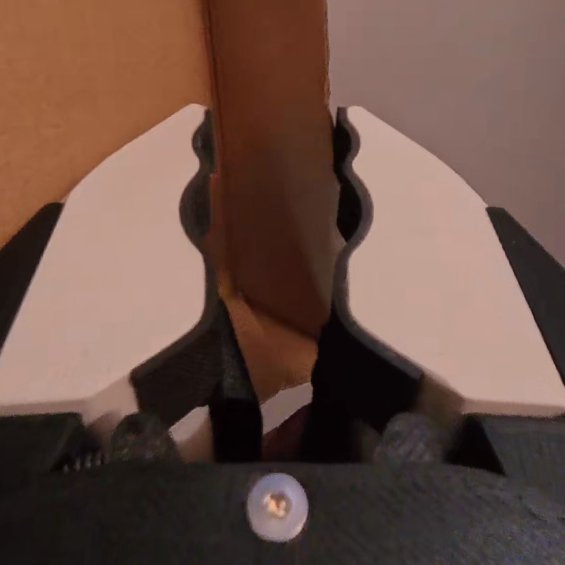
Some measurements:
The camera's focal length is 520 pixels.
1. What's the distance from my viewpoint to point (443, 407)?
around 7.0 centimeters
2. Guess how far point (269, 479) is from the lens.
around 5.8 centimeters
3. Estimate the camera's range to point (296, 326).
around 17.0 centimeters
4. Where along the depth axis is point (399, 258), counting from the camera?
around 8.5 centimeters
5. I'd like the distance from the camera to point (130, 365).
around 7.1 centimeters
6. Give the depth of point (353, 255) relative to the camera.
around 8.5 centimeters
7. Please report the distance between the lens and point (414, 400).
around 7.3 centimeters
